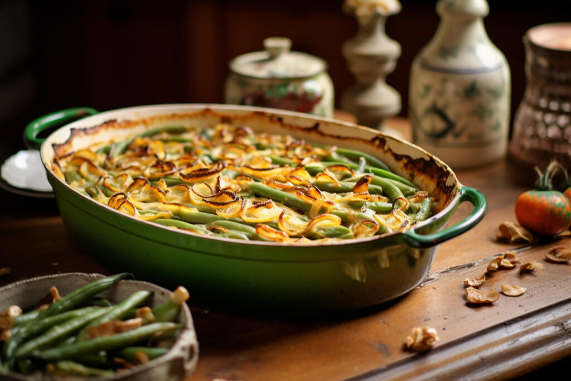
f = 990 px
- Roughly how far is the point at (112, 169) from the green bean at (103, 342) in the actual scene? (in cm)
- 27.2 cm
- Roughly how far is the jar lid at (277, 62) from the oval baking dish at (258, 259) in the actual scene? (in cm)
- 40.0 cm
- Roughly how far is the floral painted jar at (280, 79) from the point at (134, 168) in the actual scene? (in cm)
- 22.2 cm
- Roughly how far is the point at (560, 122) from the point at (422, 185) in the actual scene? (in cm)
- 19.0 cm
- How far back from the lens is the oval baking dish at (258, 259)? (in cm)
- 68.3 cm
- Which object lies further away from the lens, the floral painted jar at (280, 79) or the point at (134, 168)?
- The floral painted jar at (280, 79)
